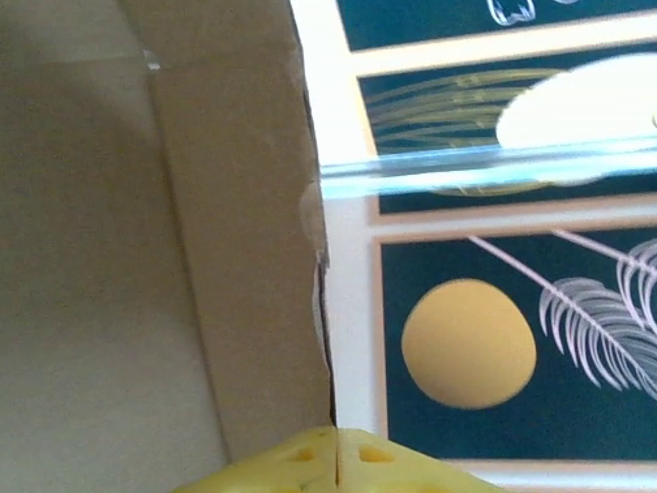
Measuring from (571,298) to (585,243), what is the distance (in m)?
0.082

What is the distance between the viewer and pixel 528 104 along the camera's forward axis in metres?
0.630

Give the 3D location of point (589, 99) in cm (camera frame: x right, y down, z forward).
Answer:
(31.0, -17.4, 61.9)

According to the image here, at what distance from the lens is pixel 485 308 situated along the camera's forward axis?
731mm

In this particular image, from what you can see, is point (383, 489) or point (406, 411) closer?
point (383, 489)

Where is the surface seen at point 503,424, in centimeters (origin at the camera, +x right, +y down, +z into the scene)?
(23.7, 24.1, 68.9)

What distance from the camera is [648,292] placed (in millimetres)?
698

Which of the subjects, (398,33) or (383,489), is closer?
(383,489)

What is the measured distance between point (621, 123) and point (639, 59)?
0.491 ft

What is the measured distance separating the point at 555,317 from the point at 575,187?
0.192m

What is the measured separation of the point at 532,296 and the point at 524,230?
3.82 inches

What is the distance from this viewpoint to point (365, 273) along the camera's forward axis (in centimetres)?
76.9

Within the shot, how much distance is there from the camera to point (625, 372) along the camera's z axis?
2.230 feet

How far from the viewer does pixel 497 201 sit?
764 millimetres

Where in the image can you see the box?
[78,290]

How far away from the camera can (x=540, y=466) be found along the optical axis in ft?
2.192

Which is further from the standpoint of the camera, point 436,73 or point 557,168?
point 557,168

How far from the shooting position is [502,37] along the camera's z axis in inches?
19.96
